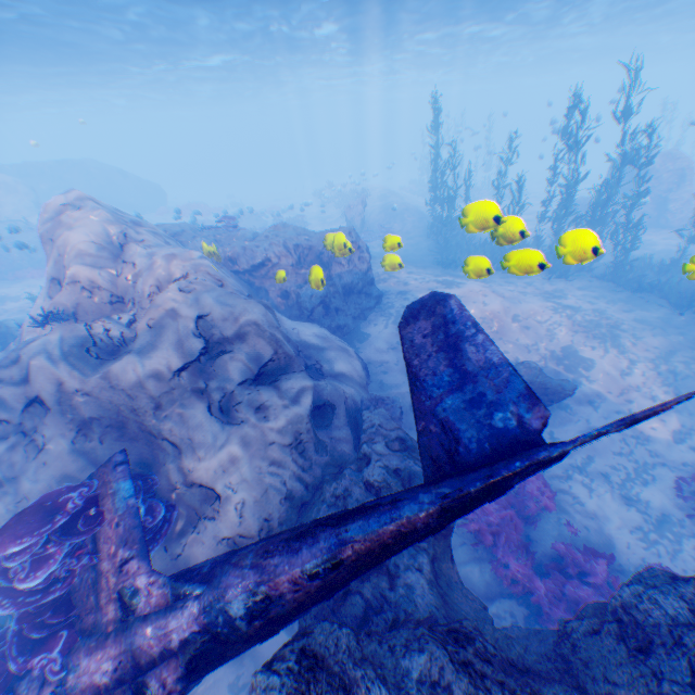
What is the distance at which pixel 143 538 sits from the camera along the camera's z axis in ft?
15.3

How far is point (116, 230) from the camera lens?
987 cm

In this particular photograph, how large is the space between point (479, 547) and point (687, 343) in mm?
10580

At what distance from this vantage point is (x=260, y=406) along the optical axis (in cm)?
668

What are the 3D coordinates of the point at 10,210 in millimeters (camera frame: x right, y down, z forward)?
(-26790, -10914, 27609)

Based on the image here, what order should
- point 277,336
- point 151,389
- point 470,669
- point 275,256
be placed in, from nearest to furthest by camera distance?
point 470,669
point 151,389
point 277,336
point 275,256

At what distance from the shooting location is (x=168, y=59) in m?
26.9

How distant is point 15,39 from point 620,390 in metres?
34.8

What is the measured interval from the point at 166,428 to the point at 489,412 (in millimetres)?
5448

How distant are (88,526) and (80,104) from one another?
61627mm

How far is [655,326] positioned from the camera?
41.7 ft

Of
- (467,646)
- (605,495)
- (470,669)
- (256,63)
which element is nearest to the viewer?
(470,669)

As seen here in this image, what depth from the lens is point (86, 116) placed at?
193ft

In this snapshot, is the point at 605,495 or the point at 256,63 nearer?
the point at 605,495

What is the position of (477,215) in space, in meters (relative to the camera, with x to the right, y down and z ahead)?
(2.22, -2.26, 5.94)

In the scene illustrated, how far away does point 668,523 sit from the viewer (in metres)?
8.60

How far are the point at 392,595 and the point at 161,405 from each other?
16.1 ft

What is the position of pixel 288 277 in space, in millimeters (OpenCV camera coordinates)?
(-2156, -2551, 12656)

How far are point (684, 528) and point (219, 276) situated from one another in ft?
42.8

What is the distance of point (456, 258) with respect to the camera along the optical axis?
20.3 m

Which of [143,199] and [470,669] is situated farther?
[143,199]

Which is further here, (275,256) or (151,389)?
(275,256)

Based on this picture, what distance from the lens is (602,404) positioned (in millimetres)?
10766
